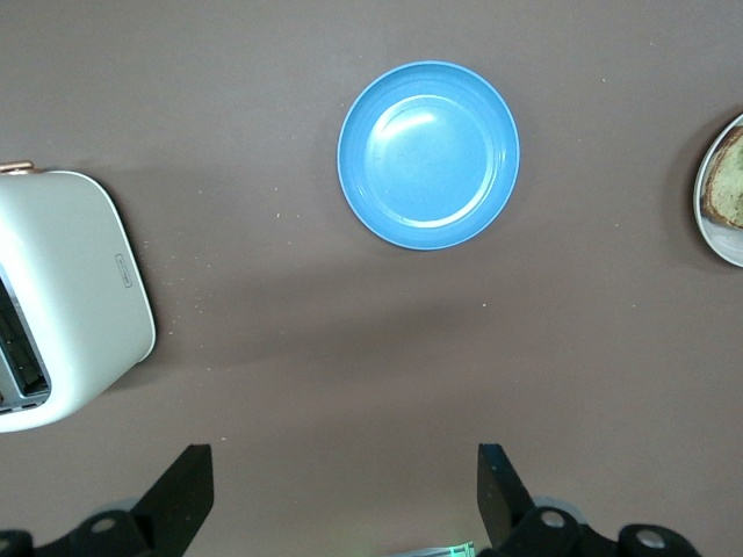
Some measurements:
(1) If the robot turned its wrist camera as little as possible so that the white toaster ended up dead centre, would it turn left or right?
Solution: Left
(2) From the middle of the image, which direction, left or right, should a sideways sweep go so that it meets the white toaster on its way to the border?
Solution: Left
